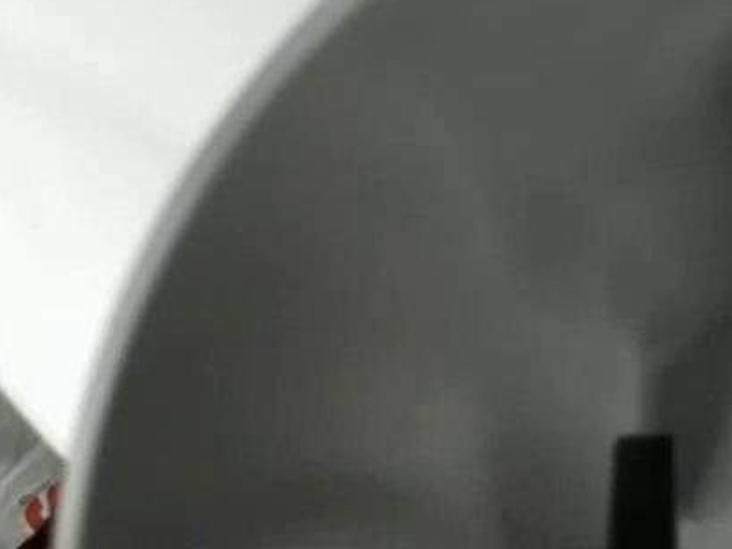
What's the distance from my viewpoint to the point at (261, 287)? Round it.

approx. 4 in

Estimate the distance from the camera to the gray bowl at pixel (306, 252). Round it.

approx. 4 in

